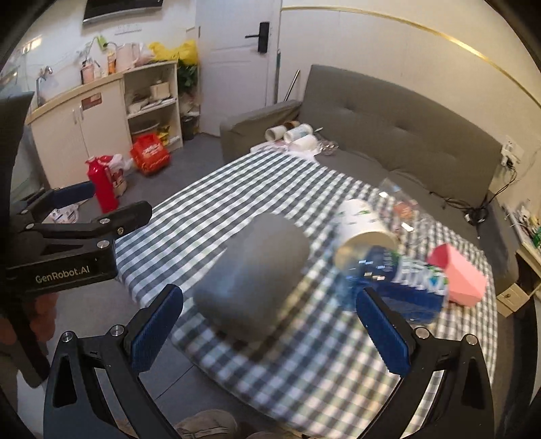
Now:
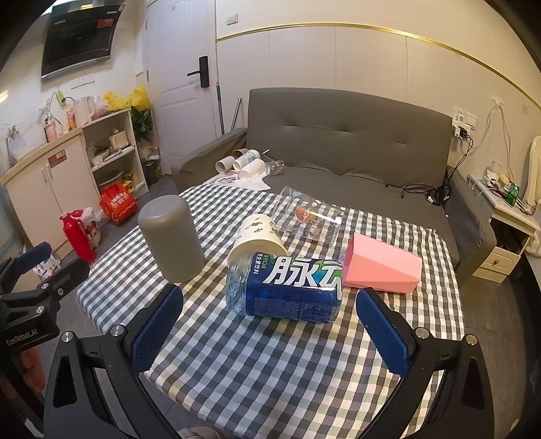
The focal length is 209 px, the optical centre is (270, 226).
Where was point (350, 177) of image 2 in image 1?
[398, 175]
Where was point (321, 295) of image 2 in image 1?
[433, 300]
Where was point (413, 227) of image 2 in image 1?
[470, 246]
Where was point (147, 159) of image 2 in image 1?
[186, 115]
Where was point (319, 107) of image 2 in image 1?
[381, 99]
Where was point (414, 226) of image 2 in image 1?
[471, 245]
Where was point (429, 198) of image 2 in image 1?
[467, 216]
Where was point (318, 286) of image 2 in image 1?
[433, 291]
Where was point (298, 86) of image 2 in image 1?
[362, 73]
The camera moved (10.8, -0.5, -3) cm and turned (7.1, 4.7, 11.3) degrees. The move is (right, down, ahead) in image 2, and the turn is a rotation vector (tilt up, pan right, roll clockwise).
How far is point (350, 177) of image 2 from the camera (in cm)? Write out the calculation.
In image 1: (398, 175)
Lens distortion: too large to triangulate
Depth ≈ 100.2 cm
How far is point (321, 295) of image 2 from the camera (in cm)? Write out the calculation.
In image 1: (433, 300)
Lens distortion: too large to triangulate
Depth ≈ 17.6 cm
